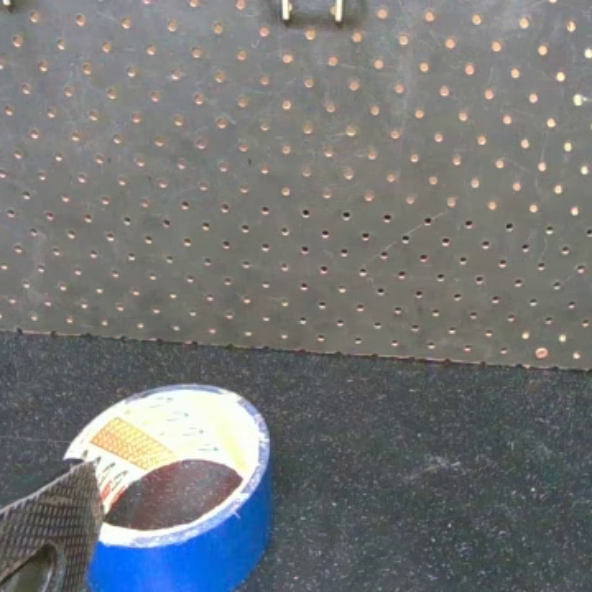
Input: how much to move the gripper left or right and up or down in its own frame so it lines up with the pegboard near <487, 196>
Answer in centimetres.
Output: Move the gripper 8.0 cm right and 2.7 cm down.
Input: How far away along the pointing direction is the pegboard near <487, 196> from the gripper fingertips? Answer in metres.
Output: The pegboard near <487, 196> is 0.253 m ahead.
